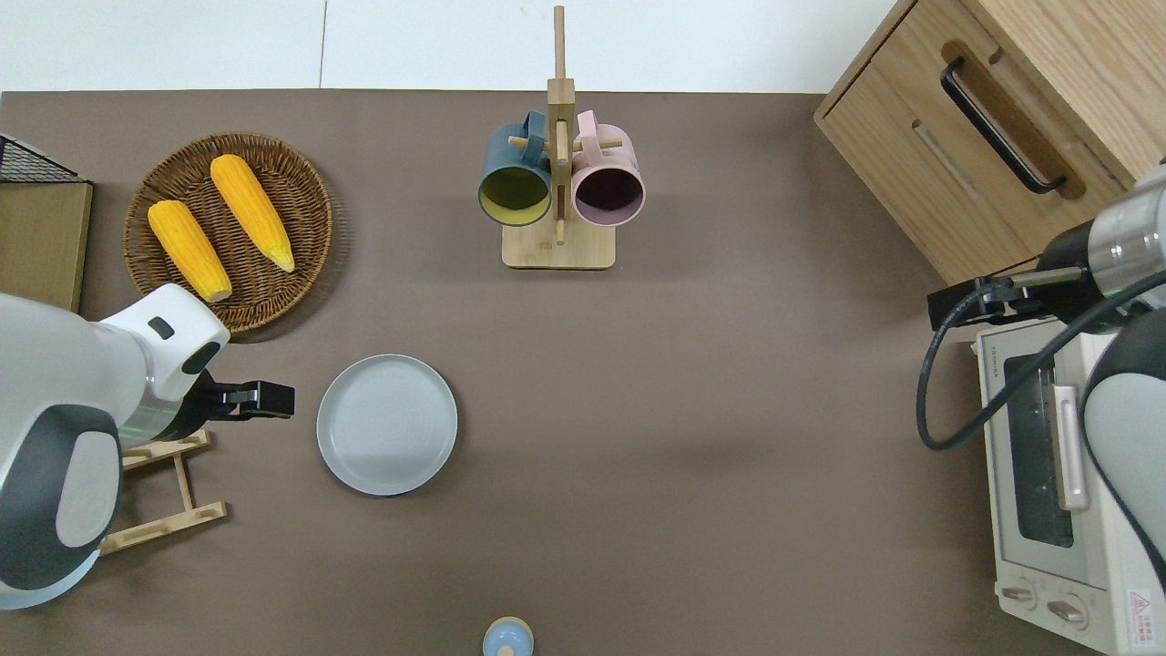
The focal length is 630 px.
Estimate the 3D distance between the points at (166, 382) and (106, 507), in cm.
10.1
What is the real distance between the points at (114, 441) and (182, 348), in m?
0.09
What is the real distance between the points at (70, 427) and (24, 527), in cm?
5.8
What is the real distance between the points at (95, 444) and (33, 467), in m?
0.04
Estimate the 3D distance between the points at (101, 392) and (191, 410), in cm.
10.8
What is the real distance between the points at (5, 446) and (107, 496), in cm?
6.7
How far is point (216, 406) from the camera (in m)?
0.56
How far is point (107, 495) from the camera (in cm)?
40.3
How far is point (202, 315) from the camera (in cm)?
49.3
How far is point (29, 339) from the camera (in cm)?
36.5
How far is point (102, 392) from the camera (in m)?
0.42
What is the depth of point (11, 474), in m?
0.35
